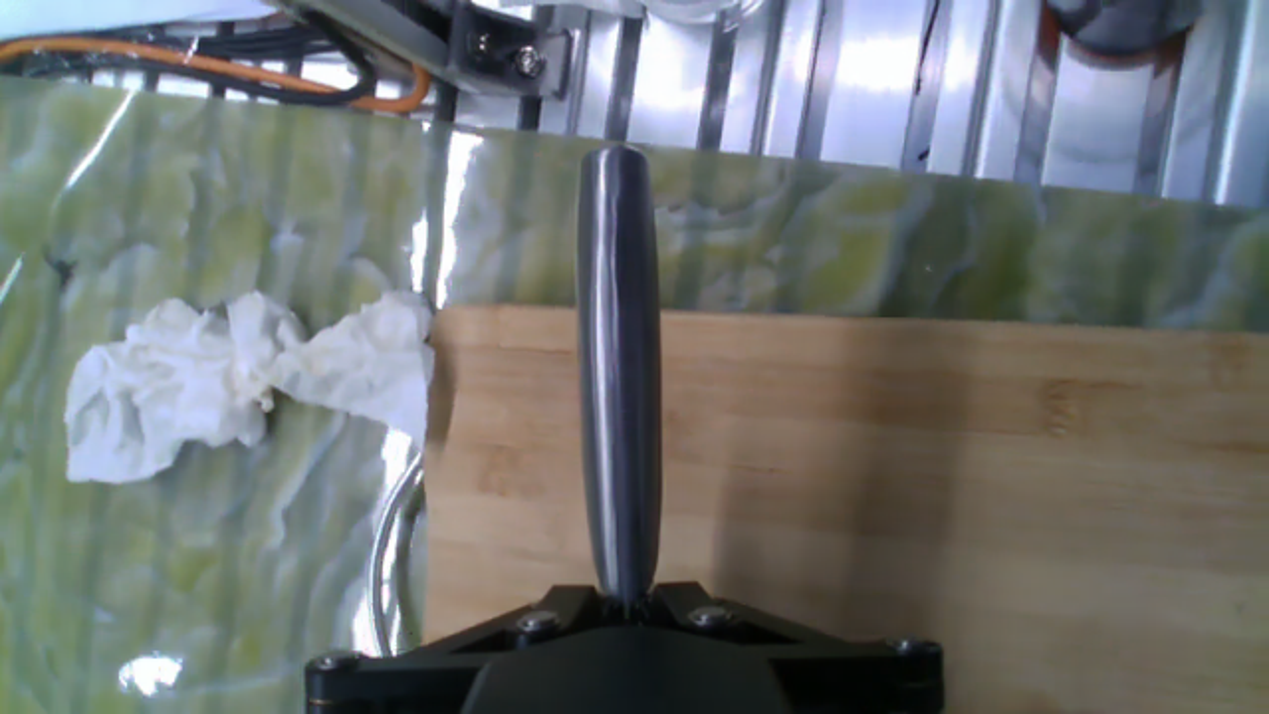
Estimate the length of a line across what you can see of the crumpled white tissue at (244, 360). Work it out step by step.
Real size ≈ 6.6 cm
Edges: (236, 298), (256, 443)
Apparent size = √((256 - 236)² + (443 - 298)²) = 146 px
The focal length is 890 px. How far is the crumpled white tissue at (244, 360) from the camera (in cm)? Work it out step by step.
Depth = focal length · real size / apparent size = 890 · 6.6 / 146 = 40.2 cm
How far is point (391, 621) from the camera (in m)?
0.396
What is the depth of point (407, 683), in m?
0.115
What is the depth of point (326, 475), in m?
0.406
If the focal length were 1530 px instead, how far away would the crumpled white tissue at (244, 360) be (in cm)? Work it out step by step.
Depth = focal length · real size / apparent size = 1530 · 6.6 / 146 = 69.2 cm
